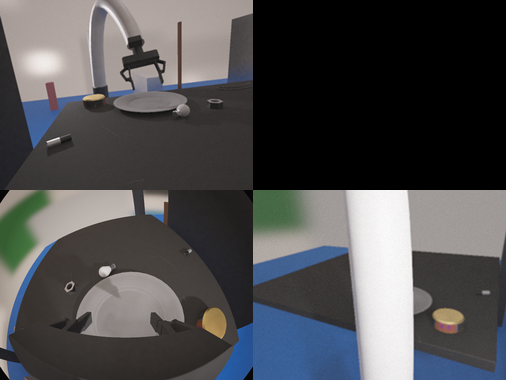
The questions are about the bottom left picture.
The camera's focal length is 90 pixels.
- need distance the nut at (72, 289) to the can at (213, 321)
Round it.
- I'd say 39 centimetres.
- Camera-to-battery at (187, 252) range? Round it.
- Close to 29 centimetres.
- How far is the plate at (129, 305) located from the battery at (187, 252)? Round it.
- About 30 centimetres apart.
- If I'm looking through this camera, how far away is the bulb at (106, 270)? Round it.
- The camera is 27 centimetres from the bulb at (106, 270).
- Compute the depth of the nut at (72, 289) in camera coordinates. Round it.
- Somewhere near 26 centimetres.
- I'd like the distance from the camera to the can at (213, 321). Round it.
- Its depth is about 13 centimetres.
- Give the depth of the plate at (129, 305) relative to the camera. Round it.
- About 22 centimetres.
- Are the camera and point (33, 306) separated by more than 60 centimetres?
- no
